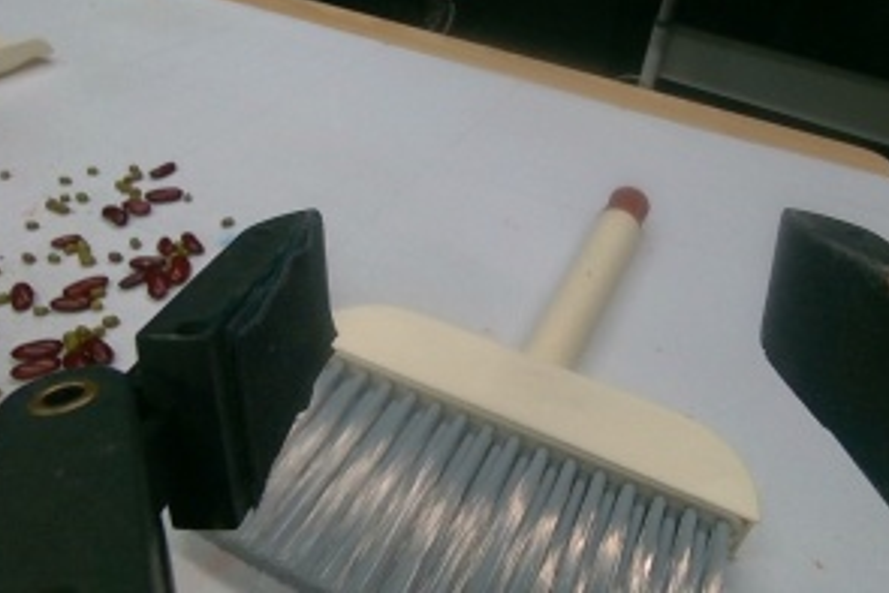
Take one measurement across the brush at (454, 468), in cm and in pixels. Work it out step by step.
Physical size ≈ 13.3 cm
Endpoints: (232, 551), (636, 401)
Size in the image = √((636 - 232)² + (551 - 401)²) = 431 px
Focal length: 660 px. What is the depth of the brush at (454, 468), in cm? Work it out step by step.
Distance = focal length · physical size / size in the image = 660 · 13.3 / 431 = 20.4 cm
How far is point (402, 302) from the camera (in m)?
0.29
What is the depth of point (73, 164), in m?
0.34
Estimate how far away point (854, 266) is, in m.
0.08
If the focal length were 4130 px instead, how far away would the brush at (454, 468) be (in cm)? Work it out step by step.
Distance = focal length · physical size / size in the image = 4130 · 13.3 / 431 = 127.4 cm
